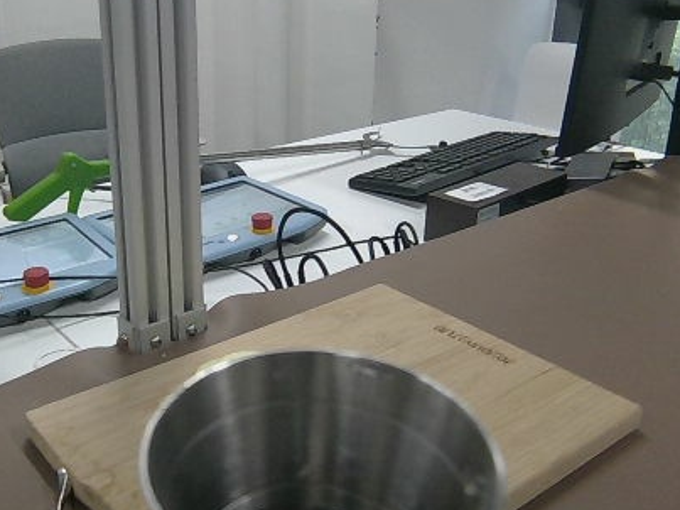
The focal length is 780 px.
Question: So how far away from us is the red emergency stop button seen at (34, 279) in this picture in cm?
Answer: Maybe 88.9 cm.

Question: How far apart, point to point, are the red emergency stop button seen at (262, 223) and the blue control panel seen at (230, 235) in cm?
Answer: It's about 4.6 cm.

